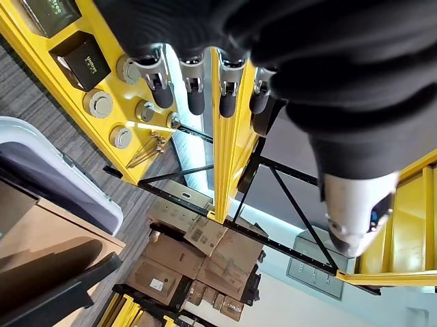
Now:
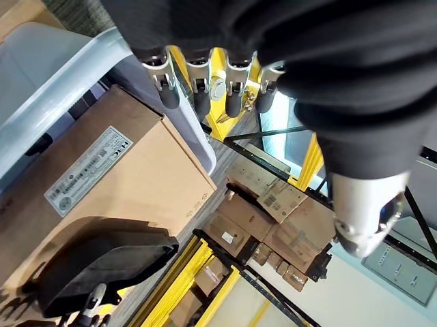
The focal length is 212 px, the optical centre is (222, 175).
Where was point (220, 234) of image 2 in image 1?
[147, 282]
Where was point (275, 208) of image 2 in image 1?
[203, 242]
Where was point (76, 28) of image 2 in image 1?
out of view
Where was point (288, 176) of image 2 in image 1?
[207, 211]
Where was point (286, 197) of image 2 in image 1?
[211, 228]
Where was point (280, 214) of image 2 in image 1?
[209, 247]
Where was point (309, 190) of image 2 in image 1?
[227, 222]
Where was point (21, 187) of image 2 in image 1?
out of view
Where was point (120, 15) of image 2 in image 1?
on the gripper
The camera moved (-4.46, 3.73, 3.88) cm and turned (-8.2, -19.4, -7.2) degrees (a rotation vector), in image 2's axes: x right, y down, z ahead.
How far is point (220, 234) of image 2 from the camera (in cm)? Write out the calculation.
Match in image 1: (147, 282)
Lens distortion: small
Corrected for the turn = (147, 282) rotated by (8.2, 19.4, 7.2) degrees = (214, 236)
Shift in x = 214 - 220 = -6 px, too small to triangulate
Estimated depth ≈ 205.1 cm
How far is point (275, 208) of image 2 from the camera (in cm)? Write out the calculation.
Match in image 1: (203, 242)
Lens distortion: small
Corrected for the turn = (203, 242) rotated by (8.2, 19.4, 7.2) degrees = (269, 212)
Shift in x = 269 - 275 = -6 px, too small to triangulate
Estimated depth ≈ 160.1 cm
